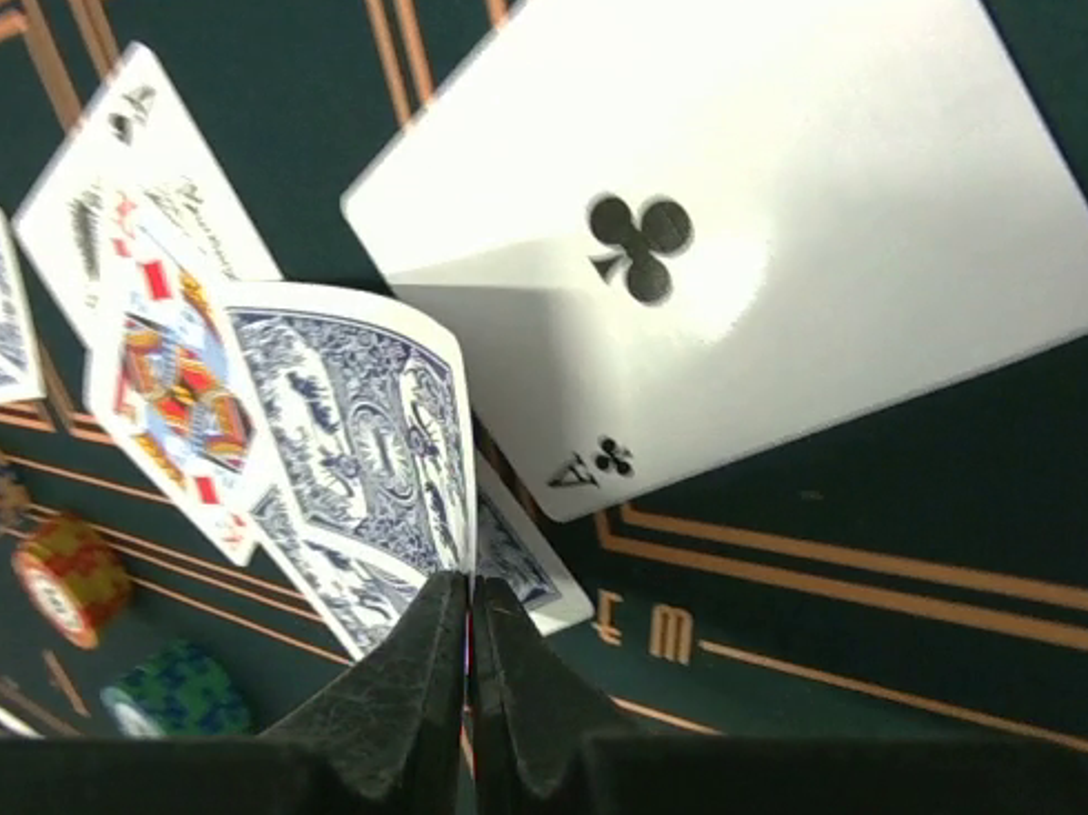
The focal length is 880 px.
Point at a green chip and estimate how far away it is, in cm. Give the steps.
Location: (176, 696)
Edge pixels: (103, 692), (234, 687)
Apparent span = sqrt((234 - 103)**2 + (692 - 687)**2) = 131 px
Physical span ~ 4.1 cm
Depth = focal length * physical span / apparent span = 880 * 4.1 / 131 = 27.5 cm
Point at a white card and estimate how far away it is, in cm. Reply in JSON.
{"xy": [736, 203], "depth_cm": 10.2}
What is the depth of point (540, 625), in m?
0.165
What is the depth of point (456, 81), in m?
0.116
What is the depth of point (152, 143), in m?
0.163
